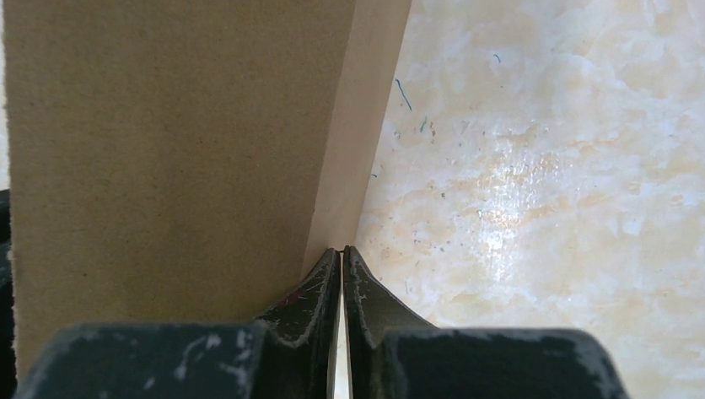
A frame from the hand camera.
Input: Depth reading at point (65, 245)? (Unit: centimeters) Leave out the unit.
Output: 10.2
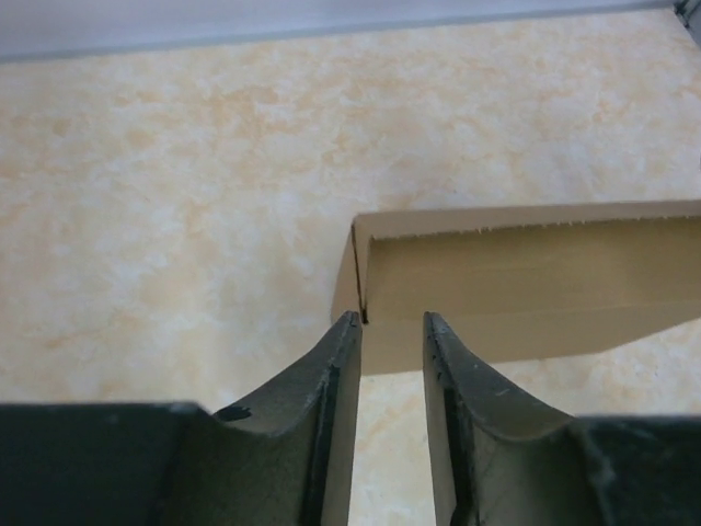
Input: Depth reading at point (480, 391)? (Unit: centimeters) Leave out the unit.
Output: 8.4
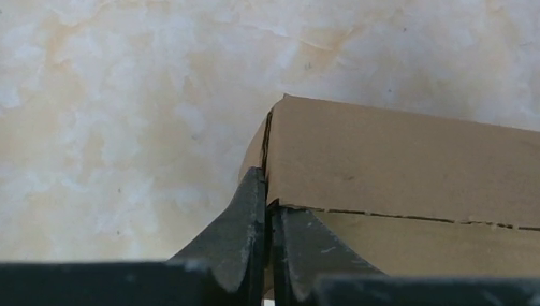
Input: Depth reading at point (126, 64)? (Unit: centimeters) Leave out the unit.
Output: 33.7
